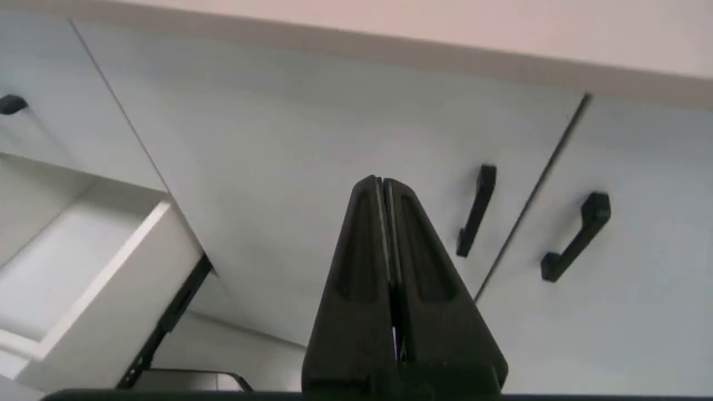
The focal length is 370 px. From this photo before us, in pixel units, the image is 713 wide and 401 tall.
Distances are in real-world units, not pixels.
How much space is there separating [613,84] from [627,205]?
120mm

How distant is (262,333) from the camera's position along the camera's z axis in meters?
0.856

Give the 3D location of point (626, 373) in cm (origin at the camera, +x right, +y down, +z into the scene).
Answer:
(36.2, 23.4, 47.7)

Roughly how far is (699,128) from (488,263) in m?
0.209

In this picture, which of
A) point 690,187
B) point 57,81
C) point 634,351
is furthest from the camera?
point 634,351

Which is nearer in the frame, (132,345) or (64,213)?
(132,345)

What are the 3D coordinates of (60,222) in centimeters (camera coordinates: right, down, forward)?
(-50.7, 4.3, 63.0)

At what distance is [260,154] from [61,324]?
0.294 meters

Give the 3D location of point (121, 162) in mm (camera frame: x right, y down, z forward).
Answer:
(-275, -42, 433)

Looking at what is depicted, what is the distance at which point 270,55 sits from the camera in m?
0.257

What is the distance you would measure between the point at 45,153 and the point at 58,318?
23.8cm

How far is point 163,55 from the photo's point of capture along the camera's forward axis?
11.17 inches

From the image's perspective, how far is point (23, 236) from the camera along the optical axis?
59.7 centimetres

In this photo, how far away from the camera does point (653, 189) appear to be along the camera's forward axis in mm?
261

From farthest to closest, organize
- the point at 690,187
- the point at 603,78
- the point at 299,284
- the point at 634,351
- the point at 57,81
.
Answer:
the point at 299,284, the point at 634,351, the point at 57,81, the point at 690,187, the point at 603,78

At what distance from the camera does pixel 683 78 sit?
0.194 metres

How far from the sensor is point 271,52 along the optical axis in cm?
25.5

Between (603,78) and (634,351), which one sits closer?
(603,78)

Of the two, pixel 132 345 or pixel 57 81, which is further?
pixel 132 345

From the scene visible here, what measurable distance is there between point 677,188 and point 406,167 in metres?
0.193

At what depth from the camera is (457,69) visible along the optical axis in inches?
8.78

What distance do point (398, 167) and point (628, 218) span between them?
187 mm

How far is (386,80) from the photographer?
24.9cm
